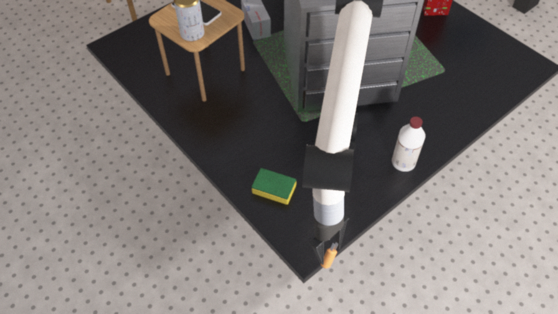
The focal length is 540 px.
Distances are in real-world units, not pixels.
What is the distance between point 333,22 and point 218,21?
0.365 m

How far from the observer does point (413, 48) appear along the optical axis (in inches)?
70.06

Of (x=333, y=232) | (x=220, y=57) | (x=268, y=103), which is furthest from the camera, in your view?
(x=220, y=57)

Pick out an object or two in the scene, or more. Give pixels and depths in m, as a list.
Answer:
- sponge (273,185): 1.435 m
- box (256,19): 1.757 m
- charger (329,256): 1.189 m
- can (189,19): 1.423 m

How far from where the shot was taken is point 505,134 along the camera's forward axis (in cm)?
250.9

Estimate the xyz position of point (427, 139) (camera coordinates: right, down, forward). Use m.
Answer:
(0.427, -0.049, 1.561)

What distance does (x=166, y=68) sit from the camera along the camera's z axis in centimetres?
169.0

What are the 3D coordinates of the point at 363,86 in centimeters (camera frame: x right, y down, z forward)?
(24.3, -20.3, 156.0)

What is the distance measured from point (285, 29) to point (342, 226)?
30.94 inches

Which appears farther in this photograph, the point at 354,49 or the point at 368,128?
the point at 368,128

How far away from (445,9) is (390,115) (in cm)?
51.1

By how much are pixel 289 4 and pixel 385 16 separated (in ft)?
0.965

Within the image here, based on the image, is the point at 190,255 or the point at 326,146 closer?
the point at 326,146

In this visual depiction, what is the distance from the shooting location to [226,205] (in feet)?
7.528

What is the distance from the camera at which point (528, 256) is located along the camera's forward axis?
2151mm

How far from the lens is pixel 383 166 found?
4.950ft

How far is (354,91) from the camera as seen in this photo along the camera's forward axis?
3.234 feet

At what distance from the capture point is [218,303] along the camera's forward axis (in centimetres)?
204.4
